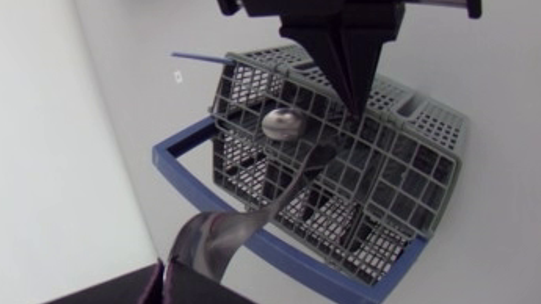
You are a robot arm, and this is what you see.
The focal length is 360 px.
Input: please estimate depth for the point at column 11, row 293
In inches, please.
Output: 20.9 inches.
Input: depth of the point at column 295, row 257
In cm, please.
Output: 20.7 centimetres.
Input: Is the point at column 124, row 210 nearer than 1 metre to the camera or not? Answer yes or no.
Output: Yes.
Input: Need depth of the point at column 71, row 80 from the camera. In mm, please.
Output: 660 millimetres.
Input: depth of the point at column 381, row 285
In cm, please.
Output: 20.2 centimetres.
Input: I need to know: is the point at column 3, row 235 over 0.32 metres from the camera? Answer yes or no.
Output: Yes.
